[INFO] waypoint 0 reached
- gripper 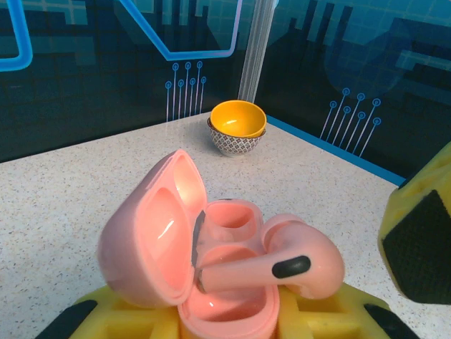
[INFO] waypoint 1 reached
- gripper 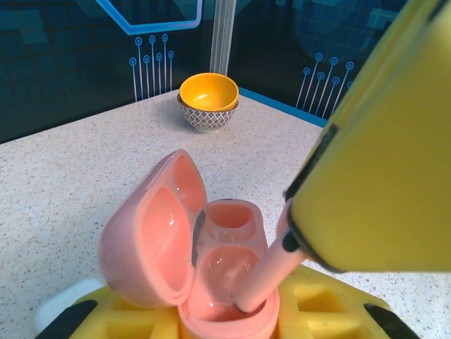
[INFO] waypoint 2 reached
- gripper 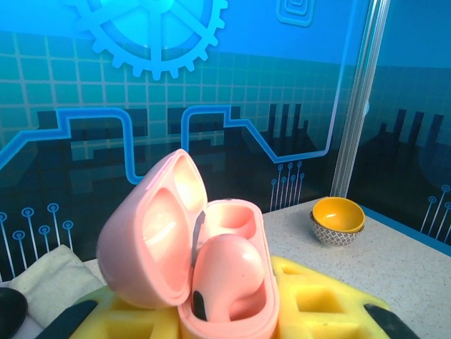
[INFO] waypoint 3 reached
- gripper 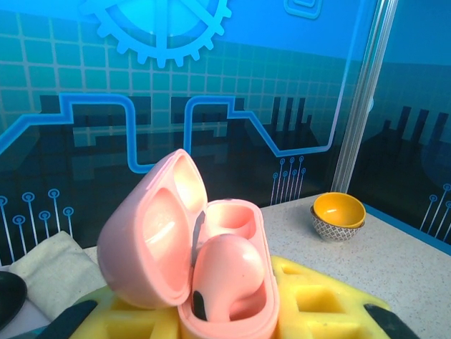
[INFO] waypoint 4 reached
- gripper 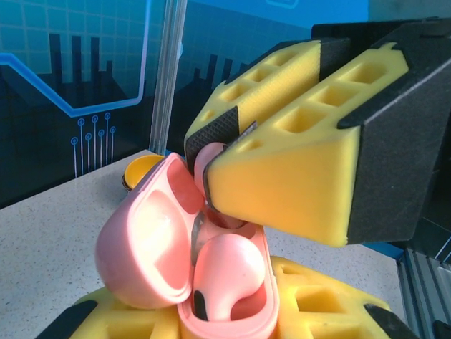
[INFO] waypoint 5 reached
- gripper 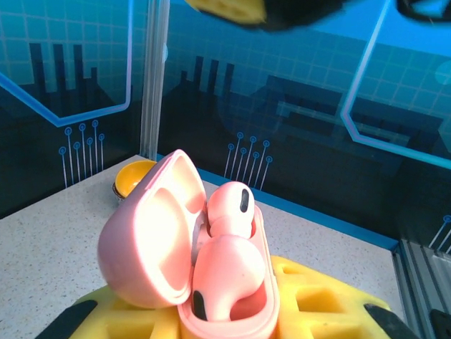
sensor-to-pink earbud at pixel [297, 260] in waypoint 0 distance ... 5.6 centimetres.
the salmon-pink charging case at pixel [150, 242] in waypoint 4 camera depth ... 5.5 centimetres.
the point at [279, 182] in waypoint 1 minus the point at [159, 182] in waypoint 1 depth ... 38.7 centimetres.
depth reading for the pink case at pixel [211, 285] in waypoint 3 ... 5.9 centimetres.
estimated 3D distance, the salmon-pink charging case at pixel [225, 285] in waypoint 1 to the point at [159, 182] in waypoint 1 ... 2.9 centimetres.
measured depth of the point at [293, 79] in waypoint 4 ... 10.0 centimetres.
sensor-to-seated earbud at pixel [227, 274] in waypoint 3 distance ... 5.8 centimetres.
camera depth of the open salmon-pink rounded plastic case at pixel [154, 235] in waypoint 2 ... 6.2 centimetres.
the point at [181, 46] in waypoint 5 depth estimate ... 71.7 centimetres.
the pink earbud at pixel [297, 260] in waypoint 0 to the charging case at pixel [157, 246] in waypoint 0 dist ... 3.0 centimetres.
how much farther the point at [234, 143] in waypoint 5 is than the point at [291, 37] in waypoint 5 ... 14.4 centimetres.
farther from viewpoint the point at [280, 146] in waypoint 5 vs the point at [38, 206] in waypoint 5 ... The point at [280, 146] in waypoint 5.
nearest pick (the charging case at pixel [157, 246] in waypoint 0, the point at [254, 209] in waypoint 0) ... The charging case at pixel [157, 246] in waypoint 0.
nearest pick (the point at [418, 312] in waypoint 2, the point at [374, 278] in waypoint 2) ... The point at [418, 312] in waypoint 2.
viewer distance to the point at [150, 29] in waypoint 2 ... 48.4 centimetres.
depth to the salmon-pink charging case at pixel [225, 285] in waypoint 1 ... 6.4 centimetres.
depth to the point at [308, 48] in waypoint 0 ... 69.0 centimetres.
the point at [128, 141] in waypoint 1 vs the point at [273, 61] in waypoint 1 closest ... The point at [128, 141] in waypoint 1.
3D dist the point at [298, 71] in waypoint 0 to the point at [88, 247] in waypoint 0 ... 63.5 centimetres.
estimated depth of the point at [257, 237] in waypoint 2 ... 8.2 centimetres.
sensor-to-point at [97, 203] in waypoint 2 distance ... 52.5 centimetres.
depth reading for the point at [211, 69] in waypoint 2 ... 56.8 centimetres.
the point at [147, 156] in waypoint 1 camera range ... 46.9 centimetres.
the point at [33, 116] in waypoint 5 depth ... 50.3 centimetres.
